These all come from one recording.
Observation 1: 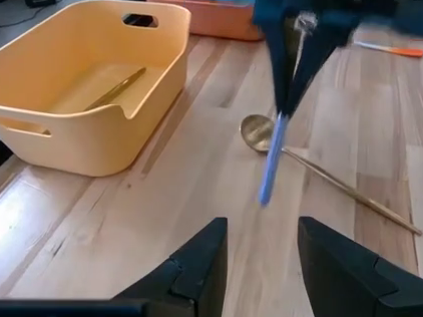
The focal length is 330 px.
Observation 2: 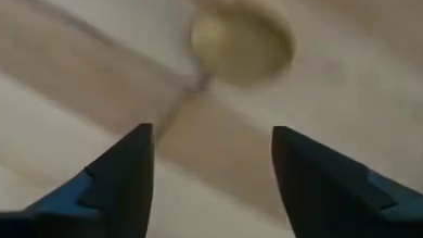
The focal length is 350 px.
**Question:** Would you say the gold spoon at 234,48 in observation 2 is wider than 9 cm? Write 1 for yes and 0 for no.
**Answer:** 0

